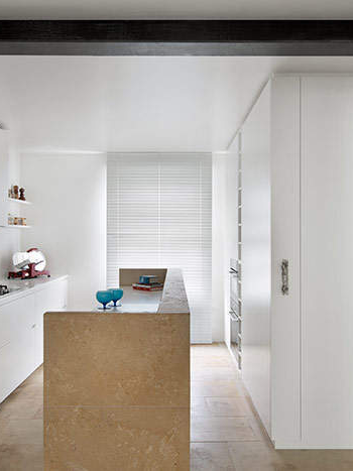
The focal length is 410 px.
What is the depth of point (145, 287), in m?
4.016
